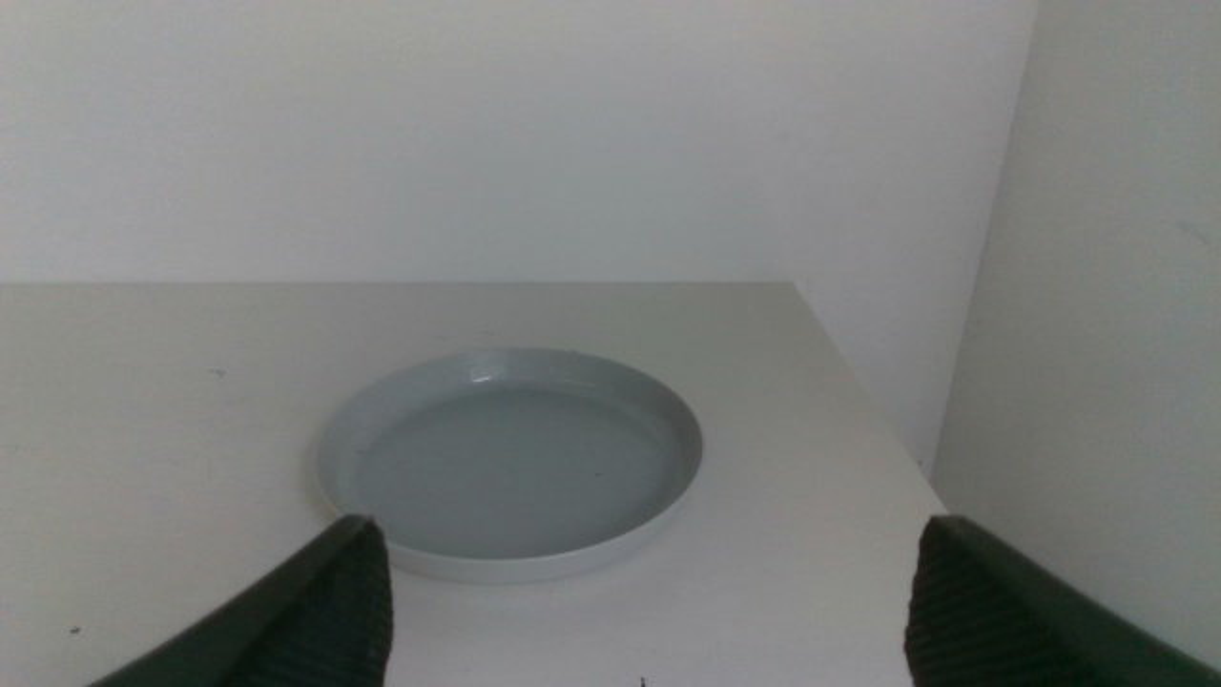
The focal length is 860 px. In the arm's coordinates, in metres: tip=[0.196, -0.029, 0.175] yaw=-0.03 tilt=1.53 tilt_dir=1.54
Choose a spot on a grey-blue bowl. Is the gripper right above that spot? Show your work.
Grey-blue bowl: at (510, 458)
Spot straight below the gripper: below the image
Gap right in the image ≈ -0.059 m
Gap up in the image ≈ 0.283 m
Image right, in the arm's axes = (cos(yaw), sin(yaw)) = (cos(-0.03), sin(-0.03)) = (1.000, -0.030)
Image up, in the arm's axes = (-sin(yaw), cos(yaw)) = (0.030, 1.000)
Move = gap right × image right + gap up × image up = -0.059 × (1.000, -0.030) + 0.283 × (0.030, 1.000) = (-0.051, 0.285) m
New position = tip + move = (0.196, -0.029) + (-0.051, 0.285) = (0.145, 0.256) m
Distance to move = √((-0.051)² + 0.285²) = 0.290 m
Lined up (within 0.02 m)? 0.290 ≥ 0.02, so no
